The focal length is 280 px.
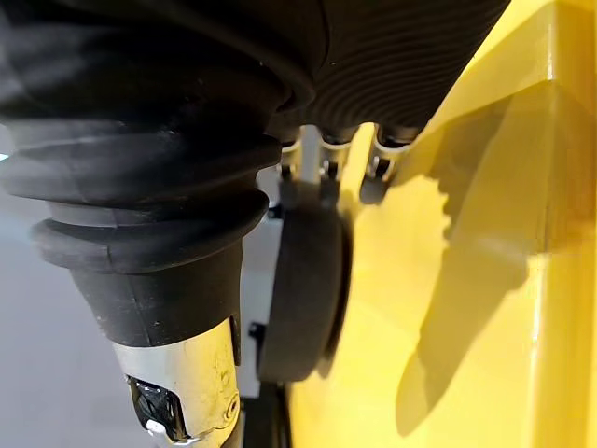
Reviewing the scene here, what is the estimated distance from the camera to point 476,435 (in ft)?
0.306

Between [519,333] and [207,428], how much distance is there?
10.5 cm

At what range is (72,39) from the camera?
36mm

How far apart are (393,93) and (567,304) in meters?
0.075

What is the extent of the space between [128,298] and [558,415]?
116mm

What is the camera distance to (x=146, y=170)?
4.8 cm

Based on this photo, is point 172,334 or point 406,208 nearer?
point 172,334

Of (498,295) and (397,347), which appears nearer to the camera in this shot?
(498,295)

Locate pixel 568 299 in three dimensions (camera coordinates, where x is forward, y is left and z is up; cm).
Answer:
(7.6, -7.5, -1.8)

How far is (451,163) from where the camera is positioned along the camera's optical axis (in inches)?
4.72

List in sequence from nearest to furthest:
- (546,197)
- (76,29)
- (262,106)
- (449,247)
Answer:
(76,29) < (262,106) < (546,197) < (449,247)

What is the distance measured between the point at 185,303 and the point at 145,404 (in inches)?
1.70

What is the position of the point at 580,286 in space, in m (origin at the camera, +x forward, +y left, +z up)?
(0.075, -0.078, -0.014)

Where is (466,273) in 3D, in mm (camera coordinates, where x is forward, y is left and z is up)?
(106, -66, -14)

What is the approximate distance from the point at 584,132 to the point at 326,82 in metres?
0.075

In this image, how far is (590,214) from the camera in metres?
0.076

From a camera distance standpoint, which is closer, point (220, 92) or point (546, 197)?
point (220, 92)

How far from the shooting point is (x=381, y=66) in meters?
0.069

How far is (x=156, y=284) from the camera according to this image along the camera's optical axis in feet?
0.214

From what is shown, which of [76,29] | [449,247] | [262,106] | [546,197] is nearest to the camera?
[76,29]

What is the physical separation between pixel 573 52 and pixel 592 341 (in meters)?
0.082

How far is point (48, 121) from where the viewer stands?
0.046 metres

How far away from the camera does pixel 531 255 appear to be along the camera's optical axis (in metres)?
0.083
